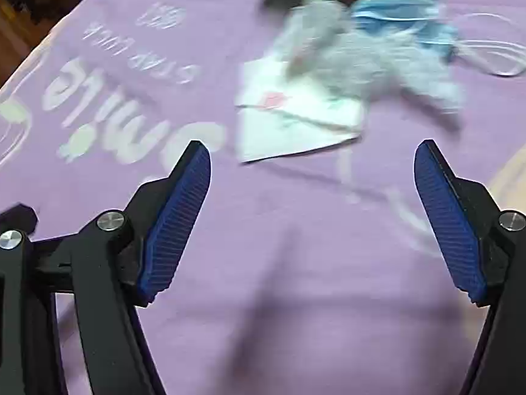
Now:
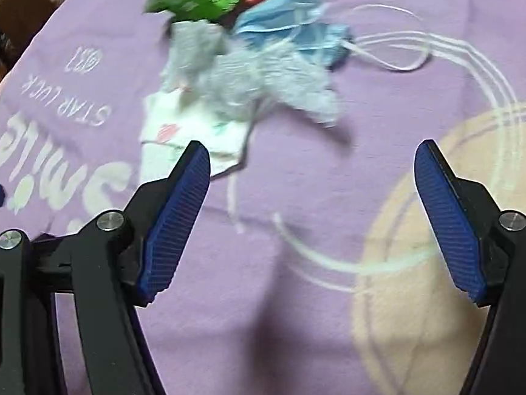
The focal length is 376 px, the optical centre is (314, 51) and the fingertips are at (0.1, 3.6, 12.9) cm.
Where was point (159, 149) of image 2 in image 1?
[262, 116]
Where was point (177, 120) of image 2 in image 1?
[283, 89]
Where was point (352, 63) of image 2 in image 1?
[458, 62]
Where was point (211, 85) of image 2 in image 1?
[332, 61]
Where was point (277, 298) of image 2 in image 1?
[388, 266]
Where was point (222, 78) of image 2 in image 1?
[346, 56]
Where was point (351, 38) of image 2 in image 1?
[459, 40]
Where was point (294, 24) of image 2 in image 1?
[418, 18]
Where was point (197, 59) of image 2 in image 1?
[325, 33]
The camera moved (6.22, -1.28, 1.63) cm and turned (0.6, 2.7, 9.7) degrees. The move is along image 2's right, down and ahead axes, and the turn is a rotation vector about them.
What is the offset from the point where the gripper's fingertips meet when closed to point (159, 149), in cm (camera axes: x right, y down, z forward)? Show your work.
Same point in image 1: (262, 116)
Lens distortion: too large to triangulate
Depth by eye ≈ 22.0 cm
Right of the camera ≈ -9.9 cm
Down from the camera ≈ 6.3 cm
From the fingertips = (right, down, depth) - fingertips = (-9.9, 6.3, 22.0) - (0.1, 3.6, 12.9) = (-10.0, 2.7, 9.1) cm
Between the fingers? no
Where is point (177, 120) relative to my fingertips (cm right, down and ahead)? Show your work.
Same point in image 1: (283, 89)
Lens distortion: too large to triangulate
Depth by eye ≈ 23.3 cm
Right of the camera ≈ -9.0 cm
Down from the camera ≈ 4.5 cm
From the fingertips = (right, down, depth) - fingertips = (-9.0, 4.5, 23.3) - (0.1, 3.6, 12.9) = (-9.1, 0.9, 10.4) cm
Between the fingers? no
